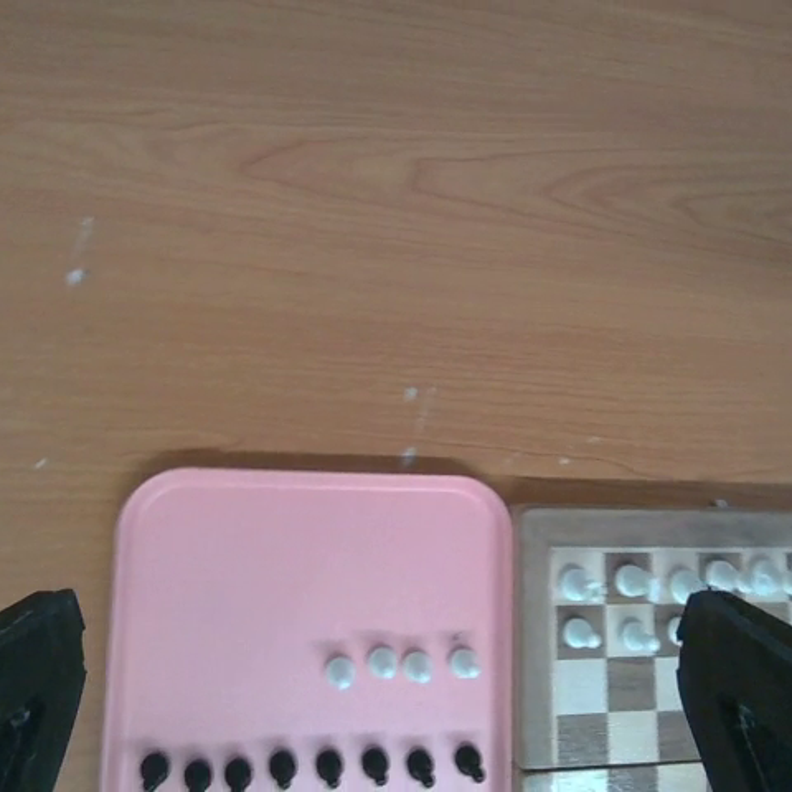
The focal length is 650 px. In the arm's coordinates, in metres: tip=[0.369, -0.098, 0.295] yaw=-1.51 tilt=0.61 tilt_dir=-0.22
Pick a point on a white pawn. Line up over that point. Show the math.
White pawn: at (578, 634)
Spot straight below the gripper: (288, 531)
Gap right in the image ≈ 0.164 m
Gap up in the image ≈ -0.058 m
Image right, in the arm's axes = (cos(yaw), sin(yaw)) = (cos(-1.51), sin(-1.51)) = (0.061, -0.998)
Image up, in the arm's axes = (-sin(yaw), cos(yaw)) = (0.998, 0.061)
Move = gap right · image right + gap up · image up = 0.164 · (0.061, -0.998) + (-0.058) · (0.998, 0.061) = (-0.048, -0.167) m
Goal = tip + move = (0.369, -0.098) + (-0.048, -0.167) = (0.321, -0.265) m
Distance to move = √((-0.048)² + (-0.167)²) = 0.174 m
Lined up before moving (within 0.02 m)? 0.174 ≥ 0.02, so no
